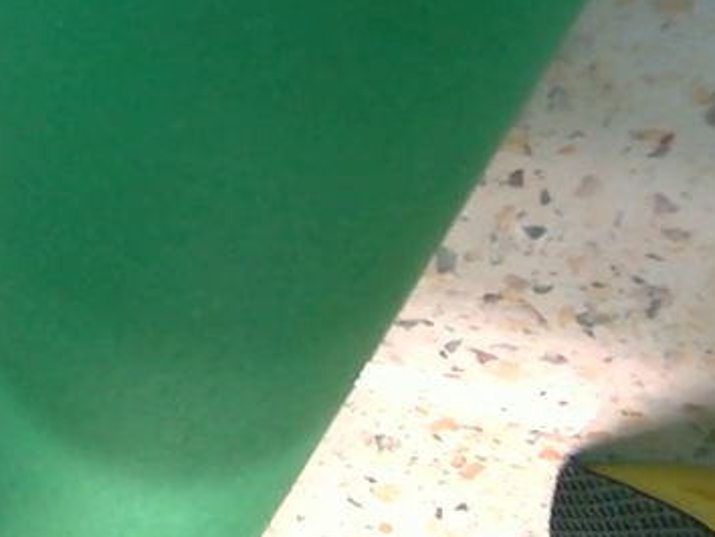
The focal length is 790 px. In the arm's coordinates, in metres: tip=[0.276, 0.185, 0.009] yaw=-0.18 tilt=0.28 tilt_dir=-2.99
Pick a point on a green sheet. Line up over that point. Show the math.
Green sheet: pixel (108, 29)
Spot straight below the gripper: (263, 449)
Gap right in the image ≈ -0.014 m
Gap up in the image ≈ 0.052 m
Image right, in the arm's axes = (cos(yaw), sin(yaw)) = (cos(-0.18), sin(-0.18)) = (0.984, -0.179)
Image up, in the arm's axes = (-sin(yaw), cos(yaw)) = (0.179, 0.984)
Move = gap right × image right + gap up × image up = -0.014 × (0.984, -0.179) + 0.052 × (0.179, 0.984) = (-0.004, 0.054) m
Target = tip + move = (0.276, 0.185) + (-0.004, 0.054) = (0.272, 0.239) m
Distance to move = √((-0.004)² + 0.054²) = 0.054 m
Lined up to begin with (within 0.02 m)? 0.054 ≥ 0.02, so no
